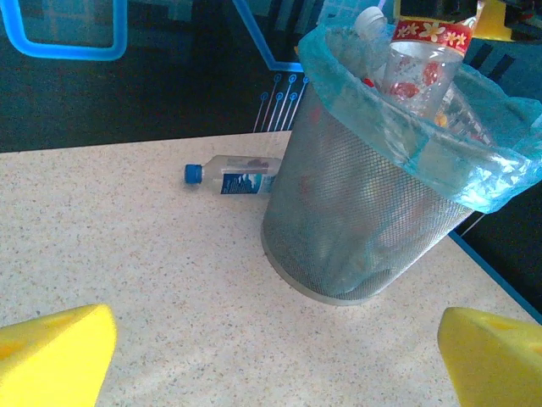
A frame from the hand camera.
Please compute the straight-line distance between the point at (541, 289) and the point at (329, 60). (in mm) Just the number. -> 595
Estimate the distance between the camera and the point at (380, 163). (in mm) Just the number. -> 291
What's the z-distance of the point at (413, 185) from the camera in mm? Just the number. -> 291
